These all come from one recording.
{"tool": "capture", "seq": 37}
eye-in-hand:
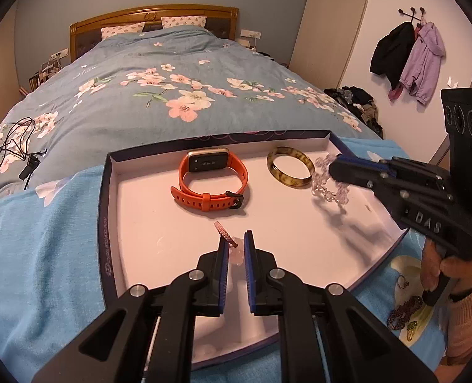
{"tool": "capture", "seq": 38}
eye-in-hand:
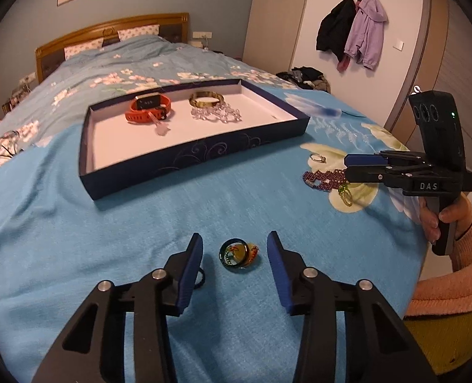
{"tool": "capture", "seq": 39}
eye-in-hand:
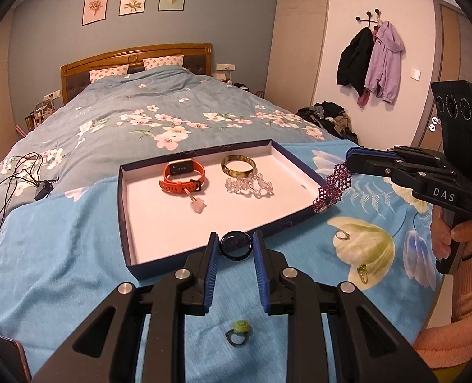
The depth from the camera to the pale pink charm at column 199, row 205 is 25.5 cm.
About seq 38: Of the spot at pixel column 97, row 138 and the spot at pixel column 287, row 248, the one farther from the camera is the spot at pixel column 97, row 138.
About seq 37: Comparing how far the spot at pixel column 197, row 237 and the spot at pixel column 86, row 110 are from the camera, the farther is the spot at pixel column 86, row 110.
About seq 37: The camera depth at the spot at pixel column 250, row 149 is 21.9 cm.
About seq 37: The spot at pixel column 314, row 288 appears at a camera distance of 7.3 cm.
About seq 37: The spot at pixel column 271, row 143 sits 22.7 cm from the camera.
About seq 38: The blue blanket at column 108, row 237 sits 12.5 cm from the camera.
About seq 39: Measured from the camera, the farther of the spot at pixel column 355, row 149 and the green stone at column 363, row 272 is the green stone at column 363, row 272.
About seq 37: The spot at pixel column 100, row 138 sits 28.5 cm from the camera.
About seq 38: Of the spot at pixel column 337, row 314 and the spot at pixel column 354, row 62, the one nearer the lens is the spot at pixel column 337, row 314.
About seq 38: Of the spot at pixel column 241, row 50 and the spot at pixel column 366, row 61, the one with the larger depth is the spot at pixel column 241, row 50.
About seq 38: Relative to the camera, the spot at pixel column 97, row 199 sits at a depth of 14.5 cm.
